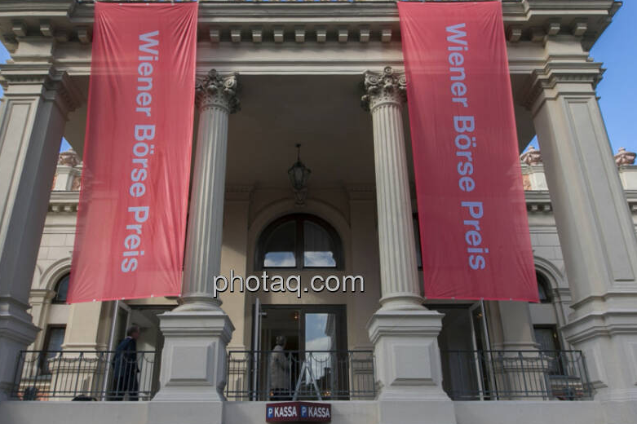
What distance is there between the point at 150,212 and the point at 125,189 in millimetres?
598

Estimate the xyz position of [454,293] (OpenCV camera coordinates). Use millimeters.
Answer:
(2020, 1224, 7928)

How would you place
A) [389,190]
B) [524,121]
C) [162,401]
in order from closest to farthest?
[162,401]
[389,190]
[524,121]

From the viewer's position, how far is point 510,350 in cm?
790

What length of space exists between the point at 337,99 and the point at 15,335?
7025mm

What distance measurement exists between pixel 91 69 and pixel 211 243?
12.5 feet

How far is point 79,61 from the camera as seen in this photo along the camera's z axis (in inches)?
379

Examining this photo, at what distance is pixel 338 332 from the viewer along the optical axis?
13153 millimetres

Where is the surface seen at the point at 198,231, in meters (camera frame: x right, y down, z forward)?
(-1.91, 0.30, 8.30)

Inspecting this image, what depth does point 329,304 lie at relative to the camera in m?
13.3

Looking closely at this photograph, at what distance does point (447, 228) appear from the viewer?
326 inches

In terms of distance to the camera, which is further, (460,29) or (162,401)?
(460,29)

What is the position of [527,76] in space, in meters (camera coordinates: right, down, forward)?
(3.91, -2.55, 10.10)

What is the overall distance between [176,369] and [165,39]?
568 cm

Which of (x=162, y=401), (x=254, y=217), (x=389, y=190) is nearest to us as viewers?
(x=162, y=401)

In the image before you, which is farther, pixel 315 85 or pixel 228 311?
pixel 228 311

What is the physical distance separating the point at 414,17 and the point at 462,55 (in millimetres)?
1105

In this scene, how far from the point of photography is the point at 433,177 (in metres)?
8.57

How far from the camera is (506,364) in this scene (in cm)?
1297

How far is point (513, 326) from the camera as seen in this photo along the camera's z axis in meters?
13.7

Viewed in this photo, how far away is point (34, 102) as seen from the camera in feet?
29.6

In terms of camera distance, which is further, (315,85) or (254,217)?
(254,217)

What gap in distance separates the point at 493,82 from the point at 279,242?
23.4ft
